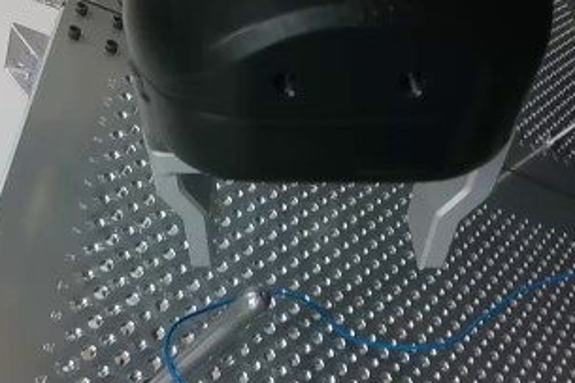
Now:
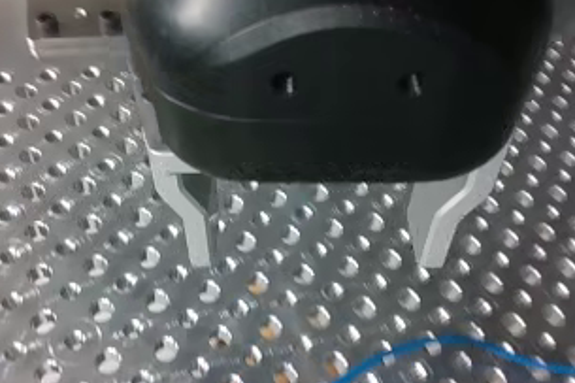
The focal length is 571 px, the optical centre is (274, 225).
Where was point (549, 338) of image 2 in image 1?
[352, 333]
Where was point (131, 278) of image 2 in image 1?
[163, 213]
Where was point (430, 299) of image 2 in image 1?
[304, 289]
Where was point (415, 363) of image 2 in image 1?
[283, 313]
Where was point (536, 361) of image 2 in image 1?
[340, 339]
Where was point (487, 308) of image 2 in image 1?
[329, 306]
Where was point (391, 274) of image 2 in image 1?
[290, 269]
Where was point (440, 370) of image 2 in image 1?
[293, 322]
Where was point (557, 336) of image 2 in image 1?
[356, 334]
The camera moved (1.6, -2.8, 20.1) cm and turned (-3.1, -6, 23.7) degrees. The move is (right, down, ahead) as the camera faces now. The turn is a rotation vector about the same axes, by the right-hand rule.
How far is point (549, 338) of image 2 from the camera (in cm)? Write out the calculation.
Same point in image 1: (352, 333)
Lens distortion: small
Without the rotation = (352, 333) rotated by (3.1, 6, -23.7) degrees = (443, 251)
Parallax in x = 443 − 549 = -106 px
Pixels from centre = 443 − 274 = 169 px
Depth = (focal length × move right − pixels from centre × move ahead) ÷ parallax = (571 × 1.6 − 169 × 20.1) ÷ (-106) = (913.6 − 3396.9) ÷ (-106) = -2483.3 ÷ (-106) = 23.4 cm
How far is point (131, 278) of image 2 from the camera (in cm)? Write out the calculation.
Same point in image 1: (163, 213)
Lens distortion: small
Without the rotation = (163, 213) rotated by (3.1, 6, -23.7) degrees = (221, 216)
Parallax in x = 221 − 131 = 90 px
Pixels from centre = 221 − 274 = -53 px
Depth = (focal length × move right − pixels from centre × move ahead) ÷ parallax = (571 × 1.6 − (-53) × 20.1) ÷ 90 = (913.6 − (-1065.3)) ÷ 90 = 1978.9 ÷ 90 = 22.0 cm
